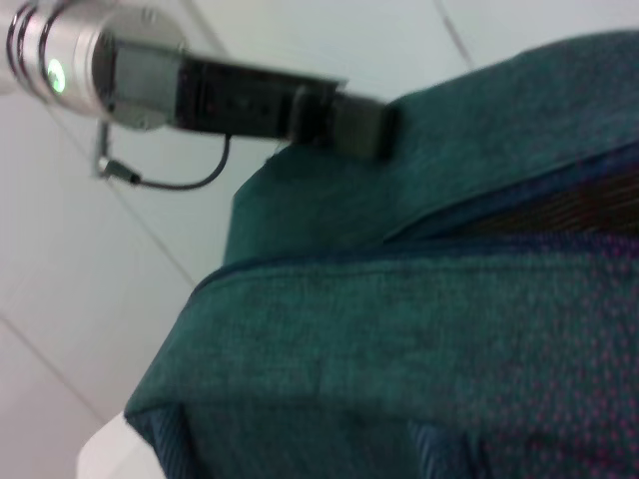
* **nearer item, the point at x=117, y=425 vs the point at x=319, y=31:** The point at x=117, y=425.
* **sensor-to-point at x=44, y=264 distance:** 4 feet.
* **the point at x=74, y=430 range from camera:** 5 feet.
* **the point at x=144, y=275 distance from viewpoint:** 5 feet.
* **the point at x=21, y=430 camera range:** 5 feet.
